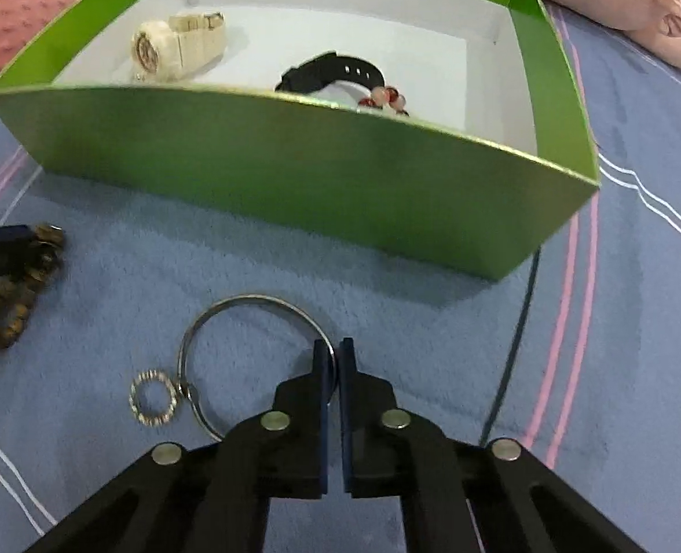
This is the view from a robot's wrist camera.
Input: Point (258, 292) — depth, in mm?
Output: That's 140 mm.
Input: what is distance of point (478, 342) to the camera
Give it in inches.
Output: Looks like 5.3 in.
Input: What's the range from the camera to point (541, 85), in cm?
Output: Approximately 12.5 cm.
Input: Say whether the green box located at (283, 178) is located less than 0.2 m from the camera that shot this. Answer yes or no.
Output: Yes
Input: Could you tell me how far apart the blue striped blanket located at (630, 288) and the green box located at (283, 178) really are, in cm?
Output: ~18.4 cm
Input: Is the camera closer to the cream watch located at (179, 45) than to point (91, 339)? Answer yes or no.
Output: No
